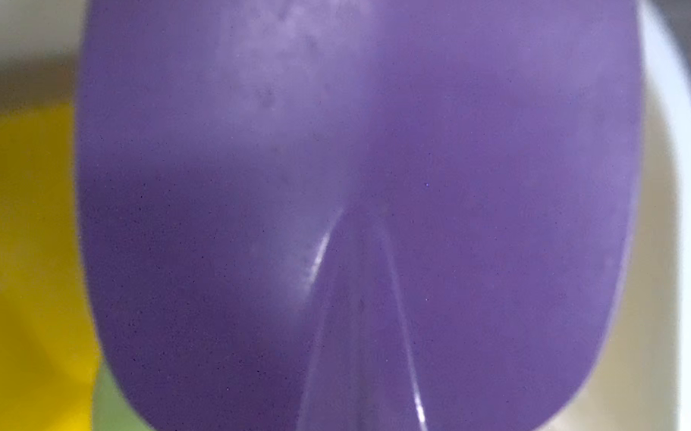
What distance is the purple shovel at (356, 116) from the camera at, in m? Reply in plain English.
The purple shovel at (356, 116) is at a depth of 0.064 metres.

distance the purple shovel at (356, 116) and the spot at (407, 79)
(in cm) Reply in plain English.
The 3D distance between the purple shovel at (356, 116) and the spot at (407, 79) comes to 0.7 centimetres.

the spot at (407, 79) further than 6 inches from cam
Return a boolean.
false

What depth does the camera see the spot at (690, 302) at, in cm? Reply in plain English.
The z-distance from the camera to the spot at (690, 302) is 9.1 centimetres.

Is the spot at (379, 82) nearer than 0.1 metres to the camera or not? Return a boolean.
true

